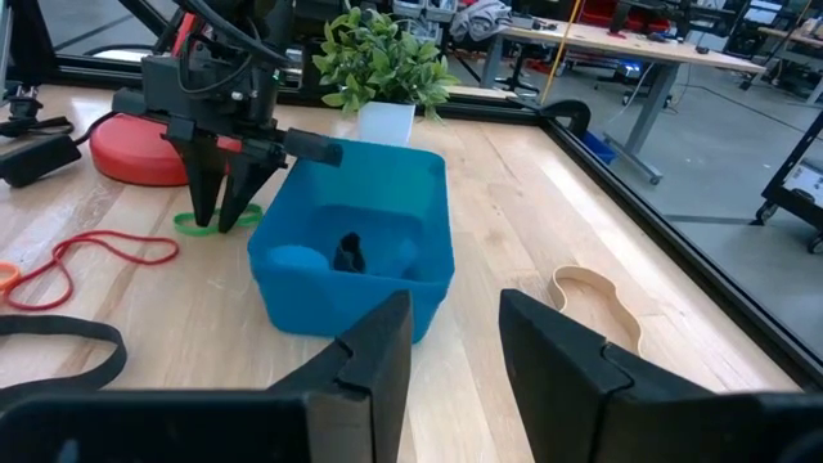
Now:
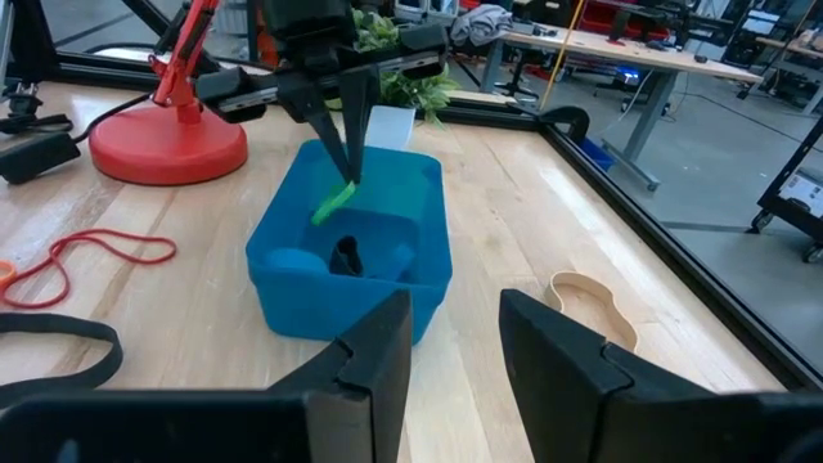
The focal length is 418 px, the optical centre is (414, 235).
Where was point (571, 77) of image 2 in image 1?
[572, 71]
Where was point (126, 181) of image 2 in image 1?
[127, 183]
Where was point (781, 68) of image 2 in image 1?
[783, 58]
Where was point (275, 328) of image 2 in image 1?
[280, 326]
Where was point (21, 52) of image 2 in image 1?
[20, 55]
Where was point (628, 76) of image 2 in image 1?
[629, 69]
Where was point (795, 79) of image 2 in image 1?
[798, 68]
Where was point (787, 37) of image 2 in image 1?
[790, 27]
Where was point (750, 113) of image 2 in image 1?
[753, 104]
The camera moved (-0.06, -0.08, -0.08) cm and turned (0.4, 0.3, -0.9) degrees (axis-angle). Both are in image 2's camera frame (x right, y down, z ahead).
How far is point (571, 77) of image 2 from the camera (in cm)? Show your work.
Match in image 1: (572, 71)
Lens distortion: small
With the camera's turn undone = (572, 71) rotated by (-0.4, -0.3, 0.9) degrees = (572, 77)
Parallax in x = 572 - 571 = 1 px, too small to triangulate
Depth by eye ≈ 455.1 cm
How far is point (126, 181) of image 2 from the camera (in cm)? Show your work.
Match in image 1: (127, 183)
Lens distortion: small
With the camera's turn undone = (127, 183) rotated by (-0.4, -0.3, 0.9) degrees = (125, 181)
Parallax in x = 125 - 126 = -1 px, too small to triangulate
Depth by eye ≈ 39.6 cm
